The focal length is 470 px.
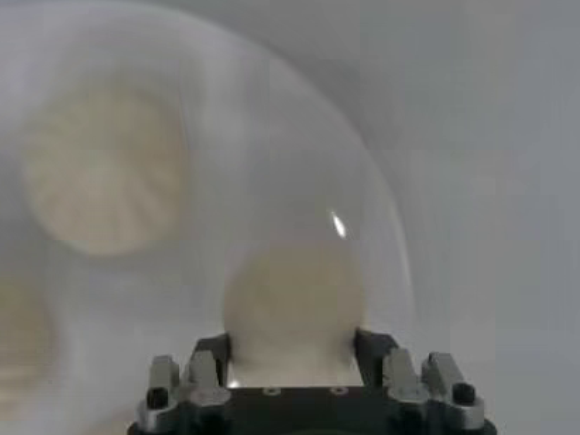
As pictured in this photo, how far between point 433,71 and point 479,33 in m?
0.047

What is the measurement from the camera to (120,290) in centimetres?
23.6

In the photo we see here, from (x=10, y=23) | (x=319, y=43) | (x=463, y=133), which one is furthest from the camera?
(x=463, y=133)

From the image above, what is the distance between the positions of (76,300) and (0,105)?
9.8 cm

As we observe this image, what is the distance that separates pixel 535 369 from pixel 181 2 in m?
0.338

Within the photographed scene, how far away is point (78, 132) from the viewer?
22.7 cm

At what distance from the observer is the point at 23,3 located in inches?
8.91

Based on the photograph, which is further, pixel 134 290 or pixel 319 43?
pixel 319 43

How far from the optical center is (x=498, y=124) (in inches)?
12.94

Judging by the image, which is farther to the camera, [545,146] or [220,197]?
[545,146]

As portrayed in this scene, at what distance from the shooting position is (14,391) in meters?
0.218

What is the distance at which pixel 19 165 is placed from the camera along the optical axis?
21.8 centimetres

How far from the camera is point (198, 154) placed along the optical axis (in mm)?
248

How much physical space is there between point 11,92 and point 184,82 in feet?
0.263

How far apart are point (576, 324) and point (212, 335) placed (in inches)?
10.86

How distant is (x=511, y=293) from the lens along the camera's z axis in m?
0.331

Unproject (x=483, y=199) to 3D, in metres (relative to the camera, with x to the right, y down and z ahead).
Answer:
(0.131, -0.012, 0.323)

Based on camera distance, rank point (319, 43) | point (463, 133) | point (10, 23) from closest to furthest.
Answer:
point (10, 23), point (319, 43), point (463, 133)

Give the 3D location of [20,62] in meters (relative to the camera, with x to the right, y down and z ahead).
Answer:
(-0.124, -0.071, 0.213)

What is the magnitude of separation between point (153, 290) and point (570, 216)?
0.990ft

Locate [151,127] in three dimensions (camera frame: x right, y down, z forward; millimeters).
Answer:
(-71, -46, 239)

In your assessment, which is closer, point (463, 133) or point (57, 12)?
point (57, 12)

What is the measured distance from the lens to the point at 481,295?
0.322 meters
